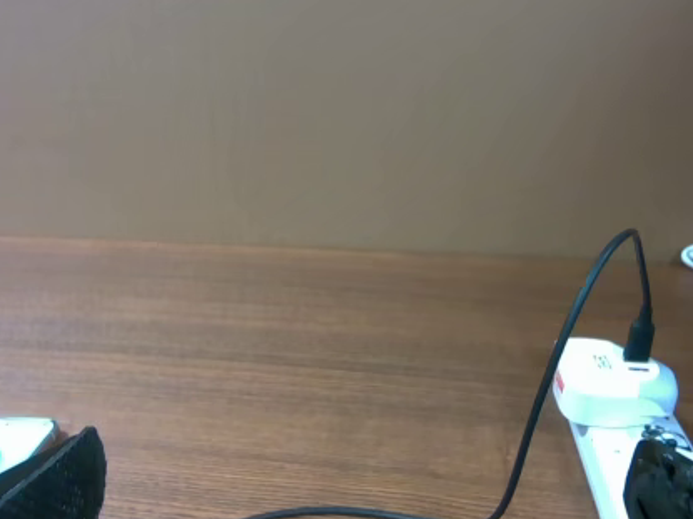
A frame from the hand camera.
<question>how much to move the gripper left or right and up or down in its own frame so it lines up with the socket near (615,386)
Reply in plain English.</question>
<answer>Move the gripper 15.0 cm to the right and 13.2 cm down.</answer>
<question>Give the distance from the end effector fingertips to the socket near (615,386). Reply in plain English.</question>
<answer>Distance from the fingertips to the socket near (615,386): 28.1 cm.</answer>
